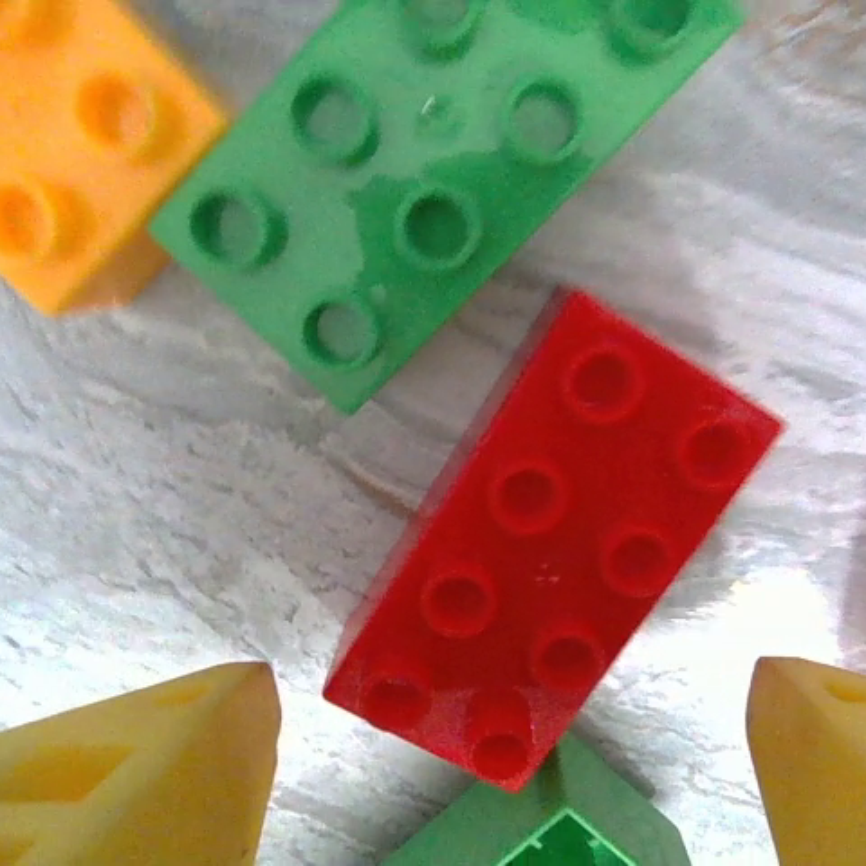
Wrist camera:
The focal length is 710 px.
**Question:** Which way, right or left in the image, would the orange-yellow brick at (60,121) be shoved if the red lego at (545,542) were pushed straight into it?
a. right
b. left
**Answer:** b

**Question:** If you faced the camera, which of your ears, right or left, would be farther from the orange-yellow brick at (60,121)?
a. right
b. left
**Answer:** b

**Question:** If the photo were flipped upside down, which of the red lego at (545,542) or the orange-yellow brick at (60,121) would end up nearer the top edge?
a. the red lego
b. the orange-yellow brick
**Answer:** a

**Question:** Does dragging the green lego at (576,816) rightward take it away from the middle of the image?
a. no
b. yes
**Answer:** b

